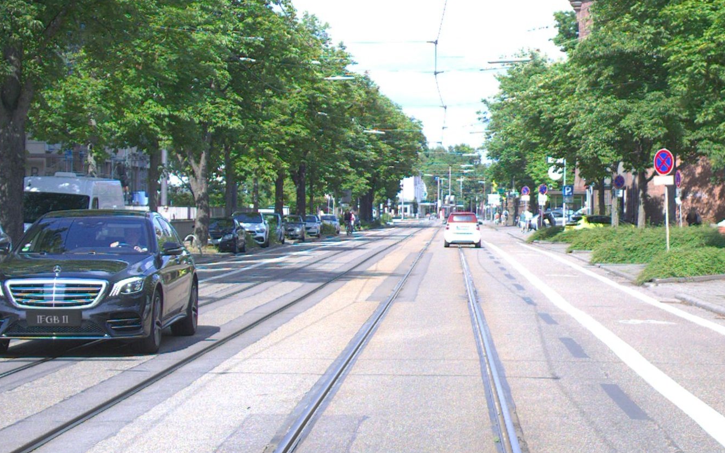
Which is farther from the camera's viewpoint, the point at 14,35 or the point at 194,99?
the point at 194,99

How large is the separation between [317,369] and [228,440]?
5.44m

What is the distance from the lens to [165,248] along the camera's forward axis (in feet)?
70.3

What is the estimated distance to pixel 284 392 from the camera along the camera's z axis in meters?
15.6

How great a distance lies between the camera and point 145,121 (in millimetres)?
54109

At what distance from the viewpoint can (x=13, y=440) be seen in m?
12.3

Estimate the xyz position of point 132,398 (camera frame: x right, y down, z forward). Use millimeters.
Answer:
(-1882, 1401, 15361)

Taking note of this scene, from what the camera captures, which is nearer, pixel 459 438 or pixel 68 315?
pixel 459 438

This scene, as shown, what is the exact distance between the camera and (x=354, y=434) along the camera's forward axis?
12.7 m

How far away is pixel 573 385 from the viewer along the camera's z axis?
16.5 metres

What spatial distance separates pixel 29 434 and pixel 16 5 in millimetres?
21751

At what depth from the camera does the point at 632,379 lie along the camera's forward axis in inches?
679

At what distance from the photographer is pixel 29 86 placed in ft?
124

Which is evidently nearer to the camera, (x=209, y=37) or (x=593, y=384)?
(x=593, y=384)

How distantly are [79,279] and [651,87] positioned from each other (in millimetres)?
54911

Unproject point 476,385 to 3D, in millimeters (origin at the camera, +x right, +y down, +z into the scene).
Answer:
(996, 1380, 16337)

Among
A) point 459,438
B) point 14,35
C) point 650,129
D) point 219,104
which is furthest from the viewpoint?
point 650,129

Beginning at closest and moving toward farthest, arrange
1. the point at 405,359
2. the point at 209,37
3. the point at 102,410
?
the point at 102,410
the point at 405,359
the point at 209,37

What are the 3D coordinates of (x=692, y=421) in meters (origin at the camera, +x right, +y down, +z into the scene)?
(2.43, 1.43, 13.68)

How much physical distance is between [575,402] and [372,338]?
7.35 m

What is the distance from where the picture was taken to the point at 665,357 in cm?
1986

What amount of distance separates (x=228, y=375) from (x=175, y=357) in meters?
2.18

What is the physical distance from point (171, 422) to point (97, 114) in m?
35.4
